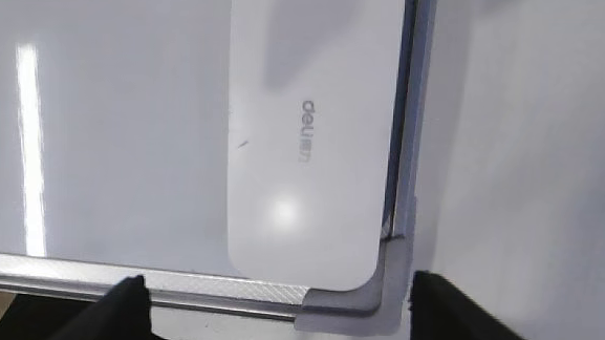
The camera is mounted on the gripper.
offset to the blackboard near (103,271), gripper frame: left 3.3 inches, then down 2.6 inches, then forward 4.7 inches
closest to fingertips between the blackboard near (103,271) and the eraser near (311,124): the eraser
